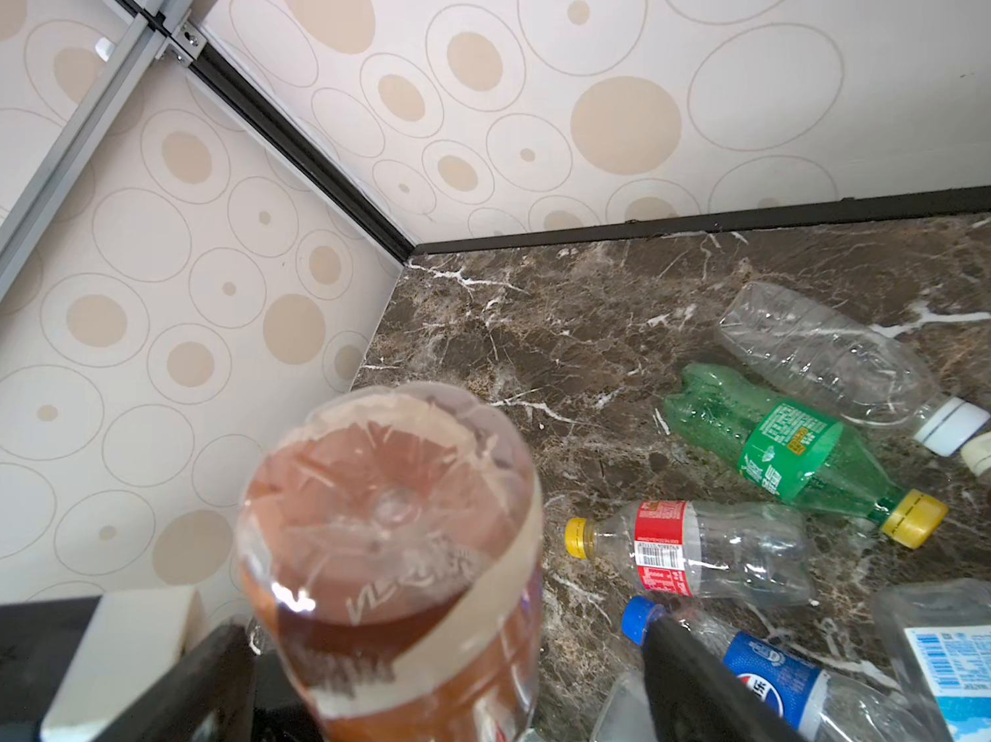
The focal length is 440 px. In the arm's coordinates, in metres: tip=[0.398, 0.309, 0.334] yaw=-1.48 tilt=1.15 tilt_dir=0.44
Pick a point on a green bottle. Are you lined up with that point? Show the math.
Green bottle: at (788, 446)
Going straight down, the gripper lands at: (441, 645)
Offset right in the picture ≈ 0.084 m
Offset up in the picture ≈ 0.115 m
Picture right, in the arm's axes = (cos(yaw), sin(yaw)) = (cos(-1.48), sin(-1.48)) = (0.091, -0.996)
Picture up, in the arm's axes = (-sin(yaw), cos(yaw)) = (0.996, 0.091)
Move = offset right * picture right + offset up * picture up = 0.084 * (0.091, -0.996) + 0.115 * (0.996, 0.091) = (0.122, -0.073) m
Goal = tip + move = (0.398, 0.309) + (0.122, -0.073) = (0.520, 0.236) m
Length of the move = sqrt(0.122^2 + (-0.073)^2) = 0.142 m
Lined up (within 0.02 m)? 0.142 >= 0.02, so no
